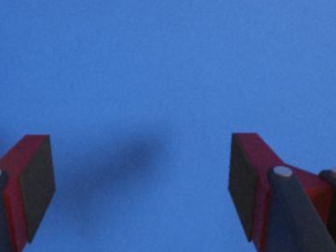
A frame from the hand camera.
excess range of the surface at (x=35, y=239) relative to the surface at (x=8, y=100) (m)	0.028
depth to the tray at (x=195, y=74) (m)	0.159
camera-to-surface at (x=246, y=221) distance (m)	0.112
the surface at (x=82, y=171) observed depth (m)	0.173
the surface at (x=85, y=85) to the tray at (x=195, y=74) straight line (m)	0.049
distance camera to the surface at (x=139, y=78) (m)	0.158
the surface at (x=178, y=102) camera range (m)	0.163
